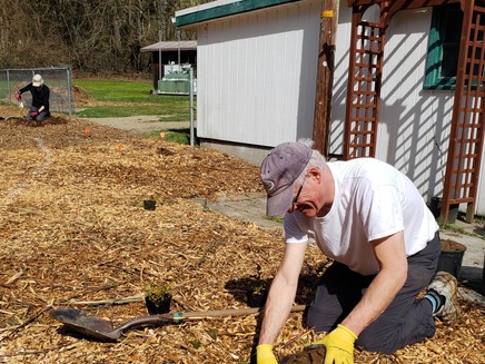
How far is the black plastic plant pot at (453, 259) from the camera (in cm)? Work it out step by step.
Edges: (454, 240), (447, 272)
Physical span: about 25.3 cm
Span in pixels = sqrt((454 - 447)^2 + (272 - 240)^2) = 33 px
Focal length: about 510 px
Distance = focal length * physical span / span in pixels = 510 * 25.3 / 33 = 391.0 cm
